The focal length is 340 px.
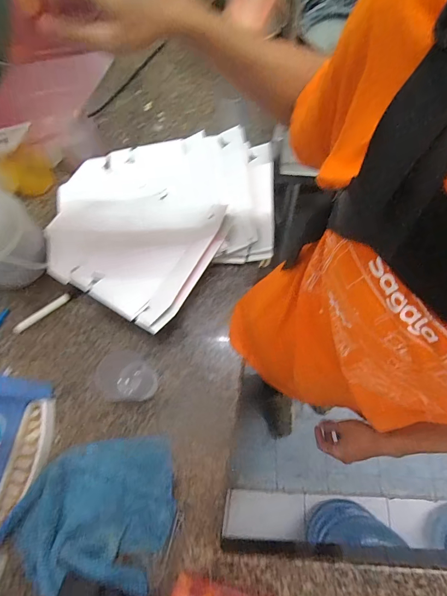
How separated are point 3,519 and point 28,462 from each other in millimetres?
86

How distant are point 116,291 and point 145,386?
0.194 metres

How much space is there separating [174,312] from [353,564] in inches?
19.79

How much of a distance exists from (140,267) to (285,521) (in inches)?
42.69

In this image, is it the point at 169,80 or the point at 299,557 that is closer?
the point at 299,557

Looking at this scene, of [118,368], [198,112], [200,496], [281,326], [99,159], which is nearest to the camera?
[281,326]

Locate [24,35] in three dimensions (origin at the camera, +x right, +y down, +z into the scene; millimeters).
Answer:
(-181, -239, 305)

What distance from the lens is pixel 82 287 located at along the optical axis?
67.1cm

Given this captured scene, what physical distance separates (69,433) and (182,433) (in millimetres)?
210

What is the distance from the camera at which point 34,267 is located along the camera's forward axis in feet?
2.193

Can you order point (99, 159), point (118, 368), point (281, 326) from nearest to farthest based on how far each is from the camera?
point (281, 326)
point (118, 368)
point (99, 159)

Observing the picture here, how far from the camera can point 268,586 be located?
527 millimetres

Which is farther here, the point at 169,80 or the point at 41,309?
the point at 169,80

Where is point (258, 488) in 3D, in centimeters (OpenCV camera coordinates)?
(13.6, 74.5, 131.1)

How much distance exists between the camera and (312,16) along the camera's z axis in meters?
0.830

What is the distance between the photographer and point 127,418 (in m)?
0.625

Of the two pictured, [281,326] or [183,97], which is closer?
[281,326]

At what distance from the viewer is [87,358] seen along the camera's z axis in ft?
2.207

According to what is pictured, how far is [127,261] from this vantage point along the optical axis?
0.690 metres

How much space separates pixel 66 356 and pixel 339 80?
651 millimetres

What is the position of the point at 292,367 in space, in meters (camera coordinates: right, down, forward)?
(0.107, 0.107, 0.519)

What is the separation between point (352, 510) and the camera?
3.384 ft

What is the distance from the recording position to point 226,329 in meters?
0.666
